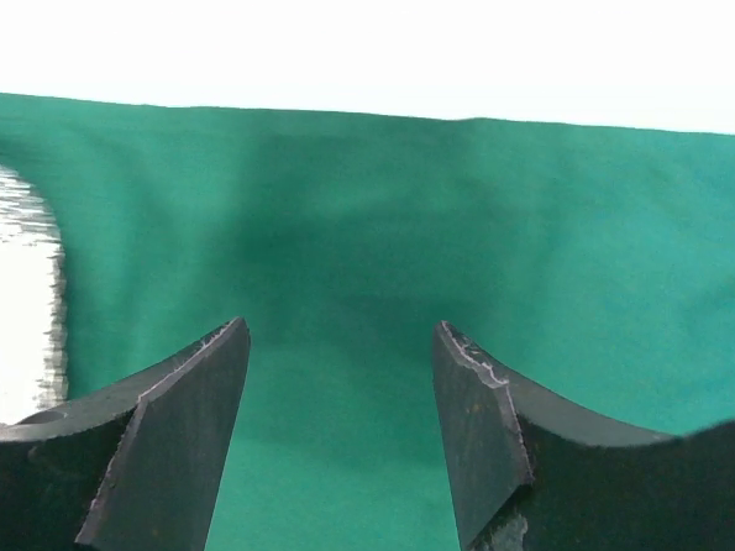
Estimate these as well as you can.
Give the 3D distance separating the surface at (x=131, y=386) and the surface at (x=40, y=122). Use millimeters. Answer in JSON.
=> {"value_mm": 129}
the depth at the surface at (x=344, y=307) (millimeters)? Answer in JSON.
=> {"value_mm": 173}
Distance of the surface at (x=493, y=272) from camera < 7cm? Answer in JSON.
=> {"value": false}
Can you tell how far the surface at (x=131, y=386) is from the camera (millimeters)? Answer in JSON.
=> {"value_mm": 89}
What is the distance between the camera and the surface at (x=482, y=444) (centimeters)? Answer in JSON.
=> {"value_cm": 9.0}
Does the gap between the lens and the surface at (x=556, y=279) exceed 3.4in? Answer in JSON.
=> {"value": true}
